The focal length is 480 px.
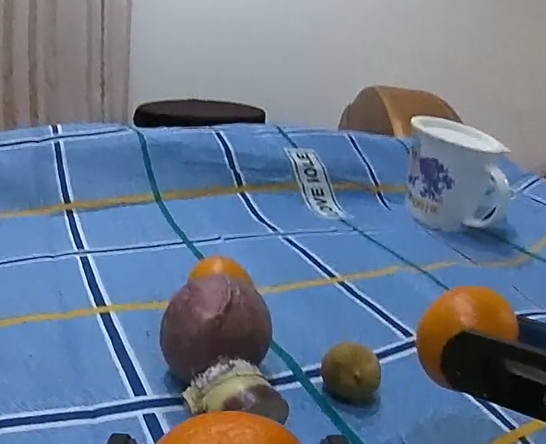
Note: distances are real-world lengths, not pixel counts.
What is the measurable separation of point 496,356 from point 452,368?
0.052ft

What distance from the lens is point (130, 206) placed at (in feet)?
1.295

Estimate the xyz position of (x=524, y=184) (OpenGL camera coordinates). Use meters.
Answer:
(0.294, 0.056, -0.507)

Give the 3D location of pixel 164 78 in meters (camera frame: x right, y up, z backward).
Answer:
(-0.586, 0.829, -2.587)

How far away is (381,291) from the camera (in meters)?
0.310

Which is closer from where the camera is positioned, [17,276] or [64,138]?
[17,276]

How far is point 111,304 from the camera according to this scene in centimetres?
25.8

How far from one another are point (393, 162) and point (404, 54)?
7.256ft

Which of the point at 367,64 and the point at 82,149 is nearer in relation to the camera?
the point at 82,149

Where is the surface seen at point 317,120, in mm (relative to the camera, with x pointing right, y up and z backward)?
(253, 575, -2639)

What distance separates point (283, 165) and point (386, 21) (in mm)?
2314

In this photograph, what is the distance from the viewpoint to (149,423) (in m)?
0.179

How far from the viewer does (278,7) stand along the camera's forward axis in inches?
96.22

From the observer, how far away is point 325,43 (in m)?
2.497

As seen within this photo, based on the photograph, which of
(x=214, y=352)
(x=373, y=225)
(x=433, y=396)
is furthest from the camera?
(x=373, y=225)

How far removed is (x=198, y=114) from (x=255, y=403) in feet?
6.754

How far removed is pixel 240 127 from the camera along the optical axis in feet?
1.607

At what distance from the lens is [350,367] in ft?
0.672

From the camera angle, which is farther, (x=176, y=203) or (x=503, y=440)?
(x=176, y=203)

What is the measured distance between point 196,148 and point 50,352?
26.6cm

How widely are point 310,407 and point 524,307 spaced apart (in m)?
0.212

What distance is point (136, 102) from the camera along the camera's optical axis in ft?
8.575

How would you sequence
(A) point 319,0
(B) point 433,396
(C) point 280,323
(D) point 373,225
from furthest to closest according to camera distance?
(A) point 319,0
(D) point 373,225
(C) point 280,323
(B) point 433,396
